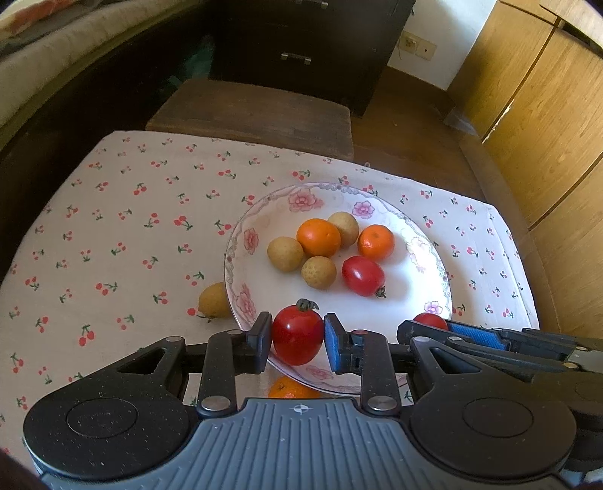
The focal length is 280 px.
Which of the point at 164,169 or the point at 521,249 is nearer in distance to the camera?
the point at 164,169

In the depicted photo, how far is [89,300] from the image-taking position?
171mm

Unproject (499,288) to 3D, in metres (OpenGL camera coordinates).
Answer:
(0.238, -0.040, -0.275)

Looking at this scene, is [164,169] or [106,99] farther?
[106,99]

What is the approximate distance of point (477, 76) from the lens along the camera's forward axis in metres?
0.82

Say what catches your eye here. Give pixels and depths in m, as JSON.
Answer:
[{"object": "orange", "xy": [288, 388], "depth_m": 0.156}, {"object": "longan", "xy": [213, 302], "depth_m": 0.182}, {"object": "white floral plate", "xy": [422, 241], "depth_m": 0.244}, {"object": "cherry-print cloth", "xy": [113, 234], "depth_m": 0.208}, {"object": "red tomato", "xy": [363, 275], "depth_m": 0.213}, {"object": "dark wooden stool", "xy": [256, 113], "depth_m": 0.348}]

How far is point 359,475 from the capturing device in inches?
1.45

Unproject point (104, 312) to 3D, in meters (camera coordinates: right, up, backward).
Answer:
(-0.147, -0.043, -0.171)

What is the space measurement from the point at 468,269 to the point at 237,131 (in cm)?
32.0

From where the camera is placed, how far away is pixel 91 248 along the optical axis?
19.4 centimetres

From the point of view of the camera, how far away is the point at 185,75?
630 mm

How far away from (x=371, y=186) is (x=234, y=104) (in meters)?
0.22

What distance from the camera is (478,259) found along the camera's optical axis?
0.29 m

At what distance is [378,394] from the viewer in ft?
0.21

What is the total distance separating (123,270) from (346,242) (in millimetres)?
188

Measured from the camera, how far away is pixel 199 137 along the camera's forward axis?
30.1 centimetres

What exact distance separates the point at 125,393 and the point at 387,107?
1209 millimetres

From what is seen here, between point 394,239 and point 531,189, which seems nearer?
point 394,239
